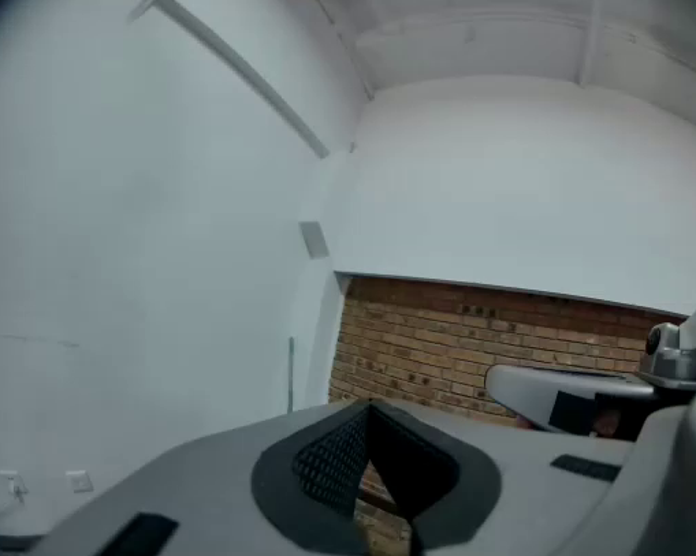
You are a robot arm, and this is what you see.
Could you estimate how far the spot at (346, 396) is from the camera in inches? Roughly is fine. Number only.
44
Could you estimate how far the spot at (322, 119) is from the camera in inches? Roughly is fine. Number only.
43
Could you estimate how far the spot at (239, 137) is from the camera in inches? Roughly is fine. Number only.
30
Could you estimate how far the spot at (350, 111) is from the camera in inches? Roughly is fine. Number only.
52
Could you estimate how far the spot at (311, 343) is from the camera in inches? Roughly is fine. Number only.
43
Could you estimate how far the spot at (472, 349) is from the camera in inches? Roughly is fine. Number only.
34
